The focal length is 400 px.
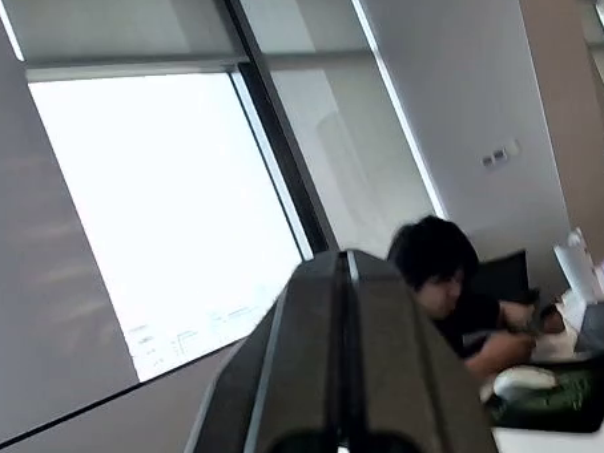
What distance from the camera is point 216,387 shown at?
0.06 m

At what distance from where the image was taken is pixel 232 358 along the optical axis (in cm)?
6.7

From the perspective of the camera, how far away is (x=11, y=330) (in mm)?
1413

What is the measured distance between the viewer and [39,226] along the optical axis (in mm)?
1528

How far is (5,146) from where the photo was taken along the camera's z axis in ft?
5.05

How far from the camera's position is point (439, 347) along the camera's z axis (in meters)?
0.07

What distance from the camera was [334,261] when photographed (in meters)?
0.08

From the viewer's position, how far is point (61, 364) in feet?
4.72

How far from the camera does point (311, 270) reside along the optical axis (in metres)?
0.08
